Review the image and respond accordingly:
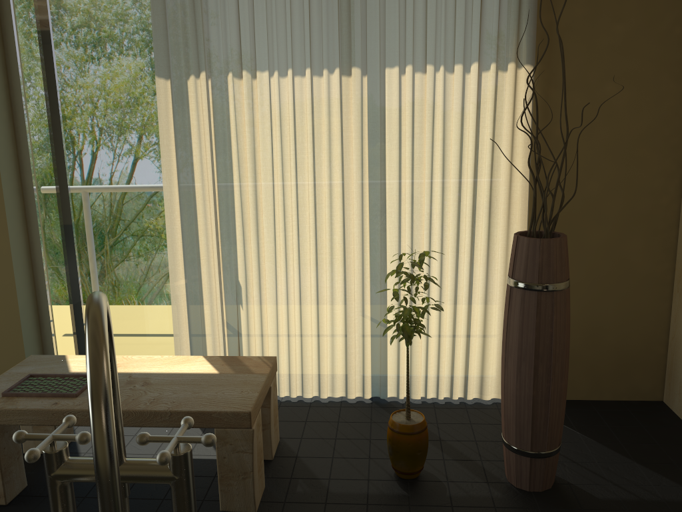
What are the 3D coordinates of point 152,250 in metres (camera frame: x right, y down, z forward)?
(-1.00, 0.02, 3.15)

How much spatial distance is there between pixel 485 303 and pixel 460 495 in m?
0.95

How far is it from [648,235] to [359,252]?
53.6 inches

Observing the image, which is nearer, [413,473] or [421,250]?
[413,473]

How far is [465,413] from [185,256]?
158 centimetres

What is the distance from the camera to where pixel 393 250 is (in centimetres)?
286

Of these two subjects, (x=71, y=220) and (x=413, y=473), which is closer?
(x=413, y=473)

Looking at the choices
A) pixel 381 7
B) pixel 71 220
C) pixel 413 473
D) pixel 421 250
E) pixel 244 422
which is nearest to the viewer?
pixel 244 422

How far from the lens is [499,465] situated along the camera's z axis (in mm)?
2420

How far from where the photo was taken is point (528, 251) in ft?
6.81

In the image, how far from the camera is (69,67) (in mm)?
2992

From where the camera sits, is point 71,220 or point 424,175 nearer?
point 424,175

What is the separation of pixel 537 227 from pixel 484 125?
55 cm

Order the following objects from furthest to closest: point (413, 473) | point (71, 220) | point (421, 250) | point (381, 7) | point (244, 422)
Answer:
point (71, 220) → point (421, 250) → point (381, 7) → point (413, 473) → point (244, 422)

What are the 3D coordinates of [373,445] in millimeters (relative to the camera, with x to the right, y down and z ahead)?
(142, 869, 2595)

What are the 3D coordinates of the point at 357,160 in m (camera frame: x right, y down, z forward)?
(0.08, -0.41, 2.78)

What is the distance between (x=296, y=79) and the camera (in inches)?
107

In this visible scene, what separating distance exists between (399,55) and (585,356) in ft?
5.62

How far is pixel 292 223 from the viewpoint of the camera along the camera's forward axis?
2853mm

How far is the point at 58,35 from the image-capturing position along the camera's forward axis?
2.96 m

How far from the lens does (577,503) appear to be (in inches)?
85.3

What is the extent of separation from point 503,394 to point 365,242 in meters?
0.97

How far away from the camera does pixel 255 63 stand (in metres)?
2.71
